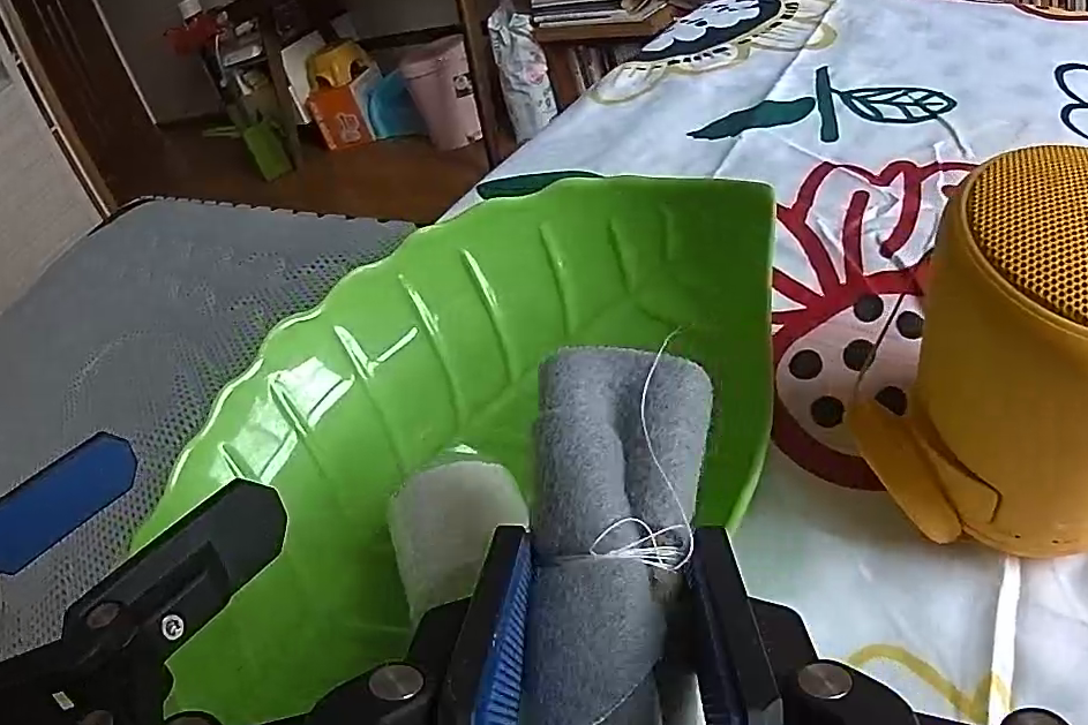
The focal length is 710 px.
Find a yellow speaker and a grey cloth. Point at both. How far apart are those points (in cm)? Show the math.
Yellow speaker: pixel (1082, 296), depth ≈ 10.5 cm
Grey cloth: pixel (621, 427), depth ≈ 12.3 cm
Offset in the image plane ≈ 8.4 cm
Depth offset = 12.3 - 10.5 = 1.8 cm
Straight-line distance = √(offset in the image plane² + depth offset²) = √(8.4² + 1.8²) = 8.6 cm
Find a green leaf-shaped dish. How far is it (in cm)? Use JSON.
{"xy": [422, 354], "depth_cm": 25.0}
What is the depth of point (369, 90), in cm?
241.8
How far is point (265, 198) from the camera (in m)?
2.384
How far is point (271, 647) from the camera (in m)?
0.183
